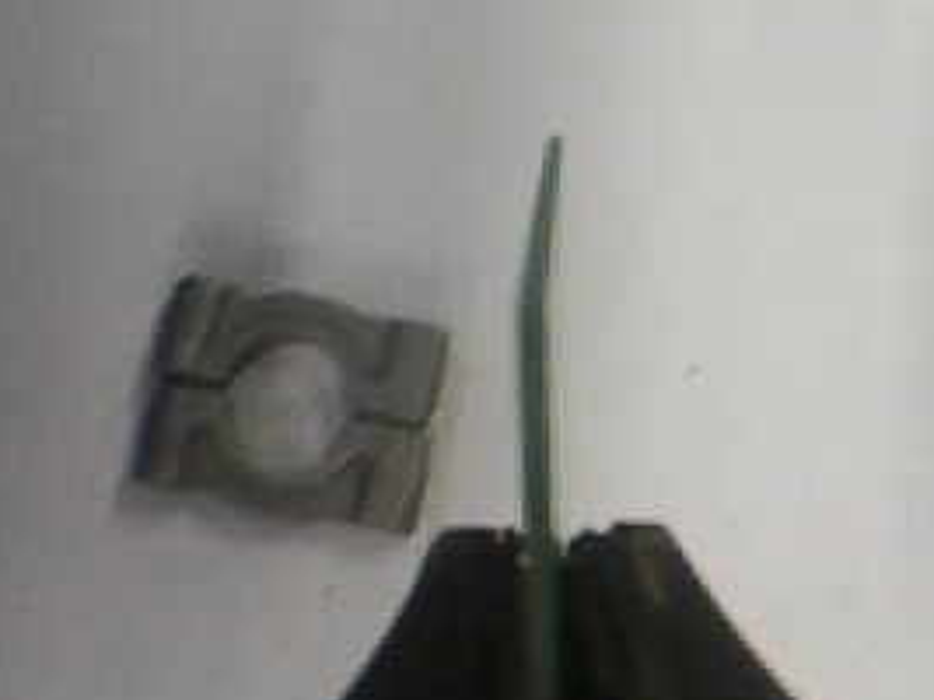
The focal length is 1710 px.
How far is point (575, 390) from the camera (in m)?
0.325
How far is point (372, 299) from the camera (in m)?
0.330
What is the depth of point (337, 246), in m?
0.332
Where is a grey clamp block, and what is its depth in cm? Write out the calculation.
Position in the image: (288, 400)
Opposite edges: (151, 381), (427, 428)
Apparent size = √((427 - 151)² + (428 - 381)²) = 280 px
True size ≈ 5.1 cm
Depth = focal length · true size / apparent size = 1710 · 5.1 / 280 = 31.1 cm
